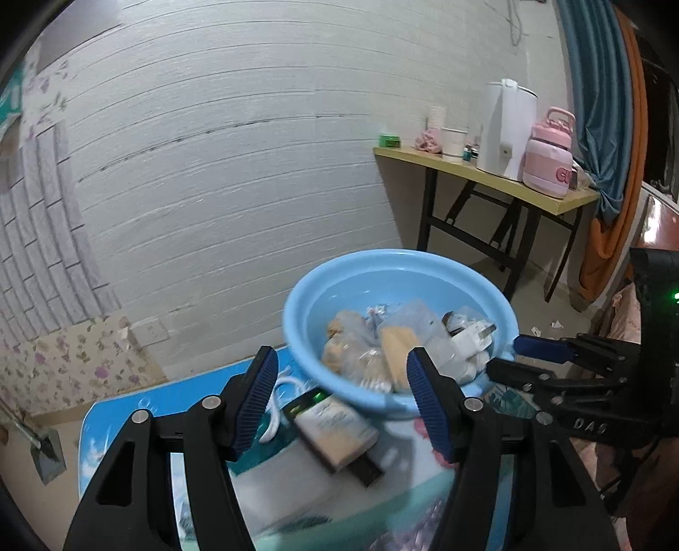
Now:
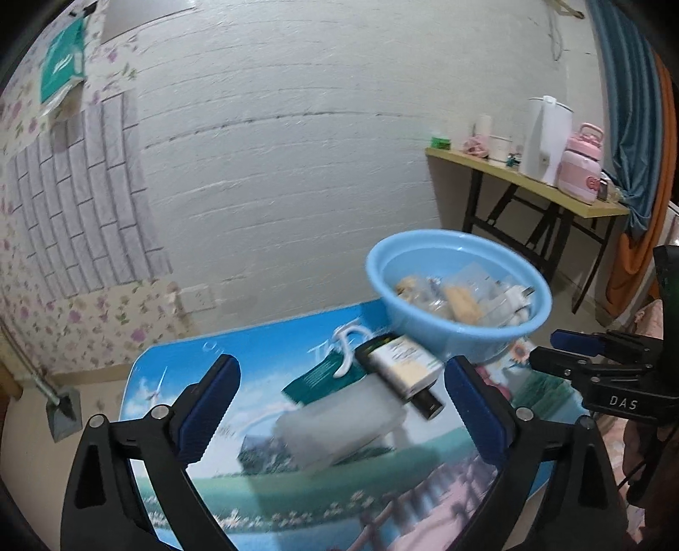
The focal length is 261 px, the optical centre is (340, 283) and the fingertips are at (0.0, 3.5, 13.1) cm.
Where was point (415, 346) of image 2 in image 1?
[344, 409]
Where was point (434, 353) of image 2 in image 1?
[368, 416]
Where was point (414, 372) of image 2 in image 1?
[342, 445]
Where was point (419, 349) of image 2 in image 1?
[350, 413]
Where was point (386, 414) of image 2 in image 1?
[316, 488]
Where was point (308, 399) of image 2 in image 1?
[239, 468]
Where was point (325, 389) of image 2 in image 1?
[253, 457]
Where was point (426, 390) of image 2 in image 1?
[362, 458]
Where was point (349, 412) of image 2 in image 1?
[278, 485]
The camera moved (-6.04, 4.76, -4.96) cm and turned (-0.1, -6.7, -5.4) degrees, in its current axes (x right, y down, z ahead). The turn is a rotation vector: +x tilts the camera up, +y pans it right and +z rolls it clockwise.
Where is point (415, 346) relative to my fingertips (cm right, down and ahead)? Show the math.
Match in image 1: (344, 409)
Lens distortion: too large to triangulate
Estimated depth ≈ 26.6 cm
Right of the camera ≈ 8.0 cm
Down from the camera ≈ 6.8 cm
From the fingertips = (right, down, depth) - fingertips = (8.0, 6.8, 26.6) - (0.0, 3.5, 13.1) = (8.0, 3.3, 13.5) cm
Between the fingers? no
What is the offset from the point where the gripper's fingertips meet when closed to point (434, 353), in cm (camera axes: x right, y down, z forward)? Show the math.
Match in image 1: (368, 416)
Lens distortion: too large to triangulate
Estimated depth ≈ 28.2 cm
Right of the camera ≈ 10.9 cm
Down from the camera ≈ 8.1 cm
From the fingertips = (right, down, depth) - fingertips = (10.9, 8.1, 28.2) - (0.0, 3.5, 13.1) = (10.9, 4.6, 15.1) cm
Between the fingers? no
